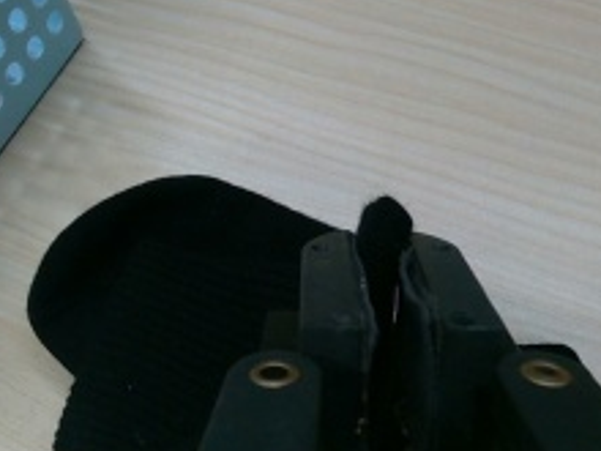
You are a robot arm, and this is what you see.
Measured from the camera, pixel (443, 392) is 7.6 cm away.
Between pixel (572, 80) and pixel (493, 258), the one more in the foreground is pixel (493, 258).
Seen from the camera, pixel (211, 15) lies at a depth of 28.9 cm.
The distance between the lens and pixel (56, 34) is 26.6 cm.
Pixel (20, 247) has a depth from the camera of 24.1 cm.
